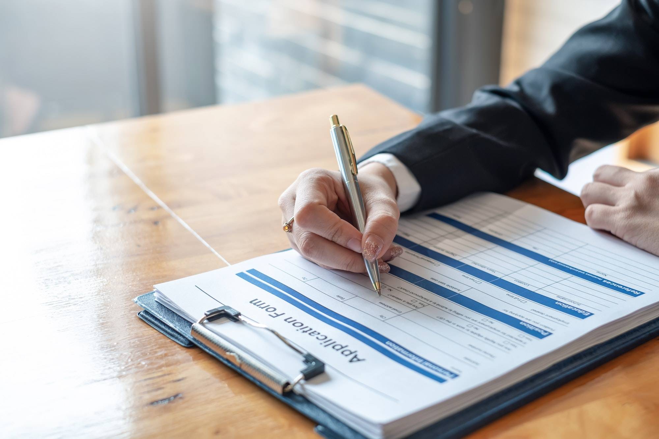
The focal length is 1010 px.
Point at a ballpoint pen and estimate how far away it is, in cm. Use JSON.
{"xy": [352, 187], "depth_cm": 77.6}
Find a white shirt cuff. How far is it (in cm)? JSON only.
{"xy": [401, 180], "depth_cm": 85.5}
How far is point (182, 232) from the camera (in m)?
0.845
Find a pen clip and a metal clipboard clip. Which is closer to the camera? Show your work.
Pen clip: at (351, 151), depth ≈ 79.3 cm
Metal clipboard clip: at (249, 358), depth ≈ 64.9 cm
Depths: 64.9 < 79.3
Answer: metal clipboard clip
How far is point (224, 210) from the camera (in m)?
0.889
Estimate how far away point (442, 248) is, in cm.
78.3
